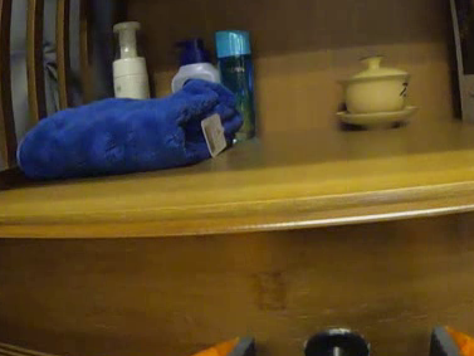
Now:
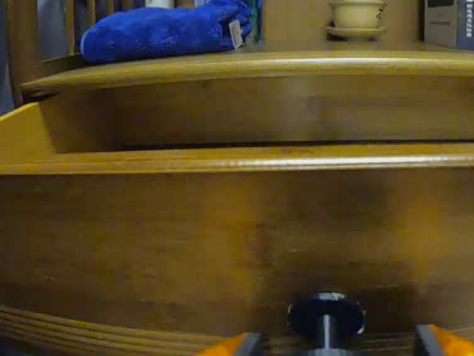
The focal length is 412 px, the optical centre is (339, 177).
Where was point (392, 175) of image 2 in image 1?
moved
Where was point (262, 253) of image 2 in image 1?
moved
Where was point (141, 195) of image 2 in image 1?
moved
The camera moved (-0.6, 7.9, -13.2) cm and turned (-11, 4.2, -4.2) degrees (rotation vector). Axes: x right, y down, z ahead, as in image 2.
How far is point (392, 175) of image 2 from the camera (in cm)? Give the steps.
In image 1: it moved, so can't triangulate
Depth by eye ≈ 13.6 cm
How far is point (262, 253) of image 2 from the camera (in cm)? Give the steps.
In image 1: it moved, so can't triangulate
Depth by eye ≈ 14.8 cm
